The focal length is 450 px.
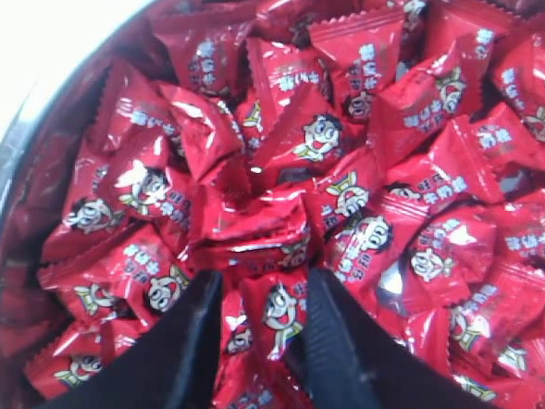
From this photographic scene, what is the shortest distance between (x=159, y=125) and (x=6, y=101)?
0.233 ft

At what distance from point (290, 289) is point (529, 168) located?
0.087 metres

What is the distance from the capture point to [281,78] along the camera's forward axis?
0.145m

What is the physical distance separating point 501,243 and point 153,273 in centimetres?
11.5

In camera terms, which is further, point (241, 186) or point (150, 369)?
point (241, 186)

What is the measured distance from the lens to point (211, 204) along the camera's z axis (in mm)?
149

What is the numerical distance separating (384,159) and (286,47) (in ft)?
0.160

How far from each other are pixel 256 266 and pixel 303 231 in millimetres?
18

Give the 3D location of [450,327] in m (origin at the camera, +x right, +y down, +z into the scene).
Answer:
(0.056, 0.038, 0.147)

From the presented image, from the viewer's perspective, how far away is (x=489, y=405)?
0.065m

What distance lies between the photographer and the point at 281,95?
0.475 feet

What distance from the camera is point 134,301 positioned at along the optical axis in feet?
0.480

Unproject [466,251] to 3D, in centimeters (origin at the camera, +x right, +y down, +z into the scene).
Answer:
(6.1, 1.5, 14.6)

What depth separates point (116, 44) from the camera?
136 mm

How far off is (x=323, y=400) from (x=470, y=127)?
99 mm

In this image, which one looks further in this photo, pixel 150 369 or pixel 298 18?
pixel 298 18

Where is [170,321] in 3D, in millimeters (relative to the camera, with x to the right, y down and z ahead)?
(-20, 22, 89)

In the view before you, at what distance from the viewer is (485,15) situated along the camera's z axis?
0.146m

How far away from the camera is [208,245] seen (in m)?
0.133

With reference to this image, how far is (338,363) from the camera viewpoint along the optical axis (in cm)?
8.3
